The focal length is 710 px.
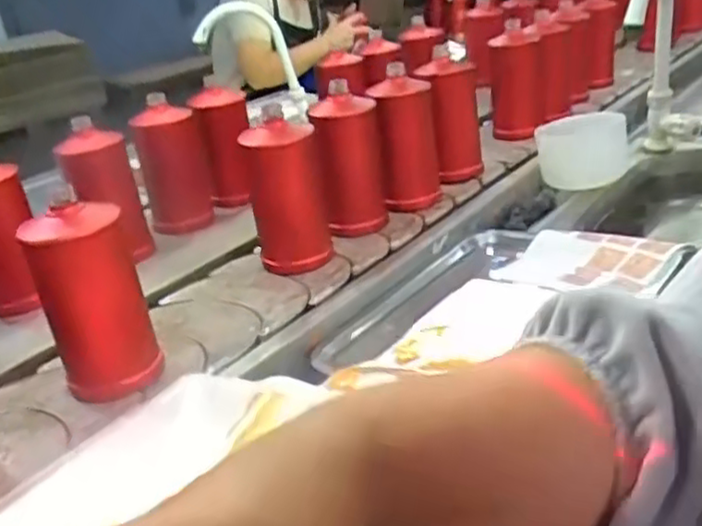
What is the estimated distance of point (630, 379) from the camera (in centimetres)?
24.8

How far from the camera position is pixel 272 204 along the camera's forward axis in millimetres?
838

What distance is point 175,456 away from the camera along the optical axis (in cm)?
53.8

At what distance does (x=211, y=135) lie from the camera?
1048 millimetres

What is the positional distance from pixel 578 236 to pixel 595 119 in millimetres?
252

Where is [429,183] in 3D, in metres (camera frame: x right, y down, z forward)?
(0.112, -0.115, 1.015)

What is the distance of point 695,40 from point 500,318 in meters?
1.513

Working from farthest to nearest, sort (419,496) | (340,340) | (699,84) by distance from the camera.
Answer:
(699,84)
(340,340)
(419,496)

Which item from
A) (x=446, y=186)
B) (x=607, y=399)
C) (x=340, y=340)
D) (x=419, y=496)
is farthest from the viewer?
(x=446, y=186)

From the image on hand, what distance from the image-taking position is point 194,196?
0.998 metres

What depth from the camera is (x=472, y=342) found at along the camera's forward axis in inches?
29.56

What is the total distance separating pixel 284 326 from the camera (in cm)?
70.9

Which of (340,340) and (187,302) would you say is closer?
(340,340)

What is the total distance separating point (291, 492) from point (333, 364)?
0.493 metres

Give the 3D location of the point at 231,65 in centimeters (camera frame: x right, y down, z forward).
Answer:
(-36.0, -59.4, 213.0)

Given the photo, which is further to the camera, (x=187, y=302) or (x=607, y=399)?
(x=187, y=302)

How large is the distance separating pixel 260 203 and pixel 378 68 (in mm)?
464

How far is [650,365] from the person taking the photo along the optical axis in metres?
0.243

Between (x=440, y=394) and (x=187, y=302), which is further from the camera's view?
(x=187, y=302)

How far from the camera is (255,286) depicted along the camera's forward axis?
2.674 feet

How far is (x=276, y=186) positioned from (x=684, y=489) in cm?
63.2

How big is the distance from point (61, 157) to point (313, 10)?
1.440m

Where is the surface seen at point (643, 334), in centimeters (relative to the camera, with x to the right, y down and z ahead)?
(10.3, 2.5, 24.9)
